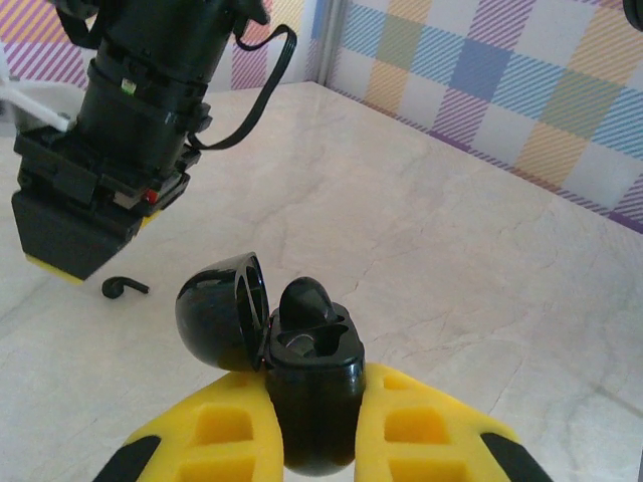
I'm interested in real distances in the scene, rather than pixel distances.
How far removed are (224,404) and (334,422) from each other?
0.021 m

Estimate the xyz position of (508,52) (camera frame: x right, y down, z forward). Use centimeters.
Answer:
(33.3, -32.7, 67.4)

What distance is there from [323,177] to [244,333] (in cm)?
45.7

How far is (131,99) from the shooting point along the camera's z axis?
0.642ft

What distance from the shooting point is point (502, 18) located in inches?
26.09

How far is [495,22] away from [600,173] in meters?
0.310

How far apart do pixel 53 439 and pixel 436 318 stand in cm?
28.5

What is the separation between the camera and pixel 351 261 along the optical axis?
15.20 inches

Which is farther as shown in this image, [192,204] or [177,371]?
[192,204]

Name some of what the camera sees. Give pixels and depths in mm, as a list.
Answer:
- open case [313,387]: 71 mm

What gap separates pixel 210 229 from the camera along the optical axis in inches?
15.10

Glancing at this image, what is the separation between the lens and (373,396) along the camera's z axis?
0.073 metres

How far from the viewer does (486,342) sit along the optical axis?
0.334 metres

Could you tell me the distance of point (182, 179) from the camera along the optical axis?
0.263m

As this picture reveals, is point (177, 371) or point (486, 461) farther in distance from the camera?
point (177, 371)

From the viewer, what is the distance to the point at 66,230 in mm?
210

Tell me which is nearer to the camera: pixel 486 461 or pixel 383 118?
pixel 486 461

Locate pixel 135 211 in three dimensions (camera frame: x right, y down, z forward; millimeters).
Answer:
(-102, -17, 221)
